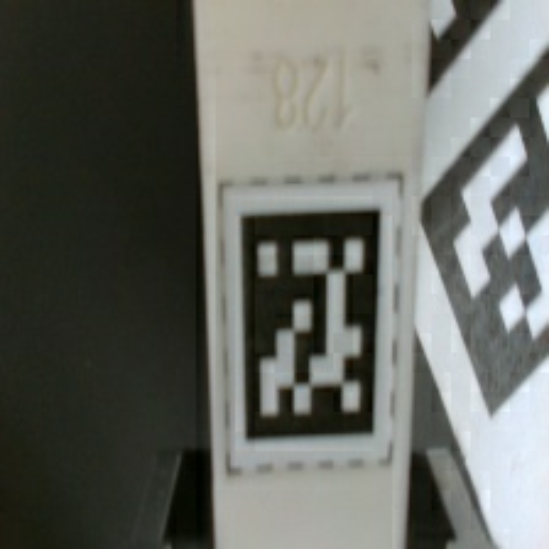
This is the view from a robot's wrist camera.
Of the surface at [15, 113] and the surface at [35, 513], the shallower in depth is the surface at [15, 113].
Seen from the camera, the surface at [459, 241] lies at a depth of 11.7 centimetres.
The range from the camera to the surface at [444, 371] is 12.5 centimetres.
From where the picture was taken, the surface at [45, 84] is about 10.8 centimetres away.
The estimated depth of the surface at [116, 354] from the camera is 12.2 centimetres.
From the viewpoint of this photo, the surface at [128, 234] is 11.6 centimetres away.
